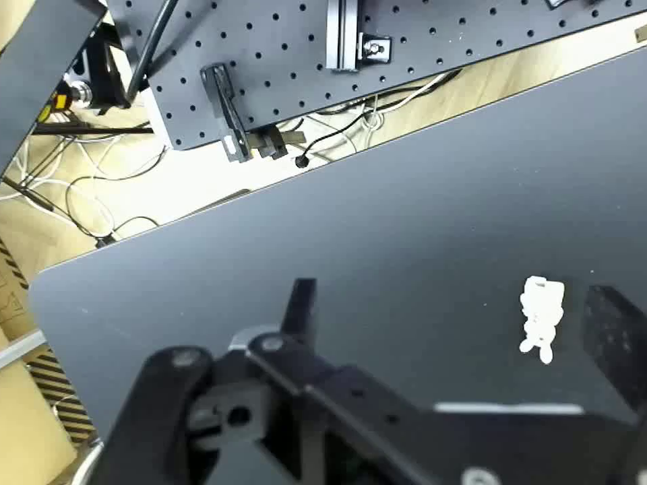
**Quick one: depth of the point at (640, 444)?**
0.073 m from the camera.

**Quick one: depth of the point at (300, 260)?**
0.595 m from the camera.

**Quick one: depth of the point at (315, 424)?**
0.093 m from the camera.

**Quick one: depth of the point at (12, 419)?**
1.367 m from the camera.

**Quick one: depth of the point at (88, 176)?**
1.487 m from the camera.

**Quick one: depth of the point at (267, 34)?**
0.556 m from the camera.

